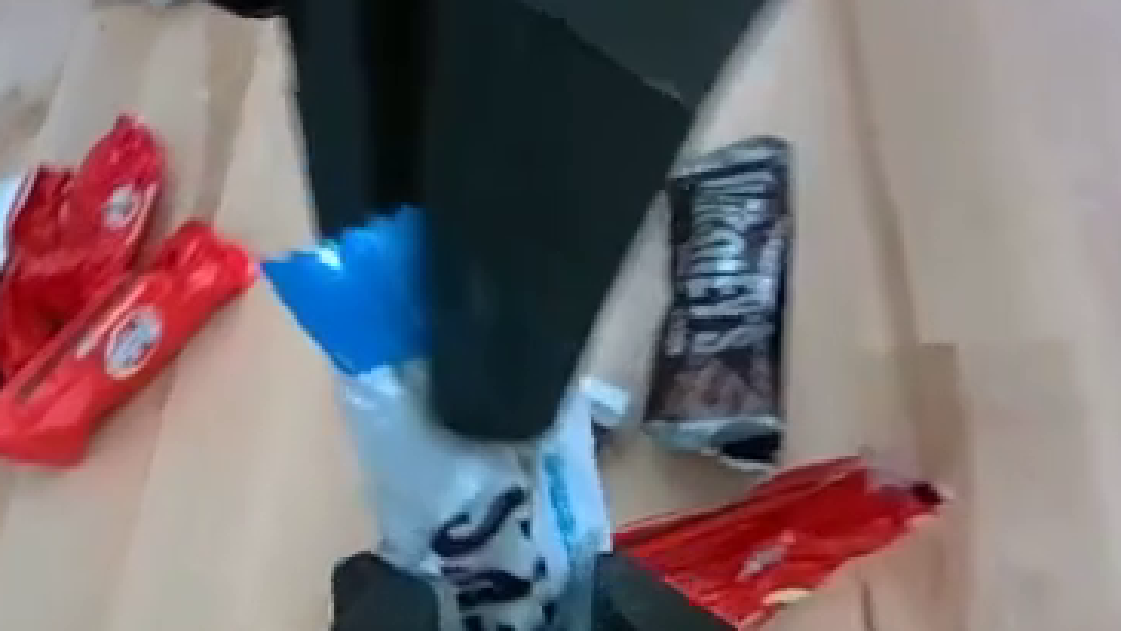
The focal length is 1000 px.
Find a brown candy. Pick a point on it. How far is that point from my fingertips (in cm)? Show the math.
Where the fingertips would meet: at (540, 613), depth ≈ 10.9 cm
Brown candy: at (721, 249), depth ≈ 22.3 cm
Forward = object depth - fingertip depth = 22.3 - 10.9 = 11.4 cm
Right of the fingertips ≈ 5.2 cm
Down from the fingertips ≈ -6.2 cm
Distance = √(forward² + right² + down²) = √(11.4² + 5.2² + (-6.2)²) = 14.0 cm
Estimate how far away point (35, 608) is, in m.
0.258
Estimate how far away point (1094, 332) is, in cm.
19.8
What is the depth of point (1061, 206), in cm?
21.3
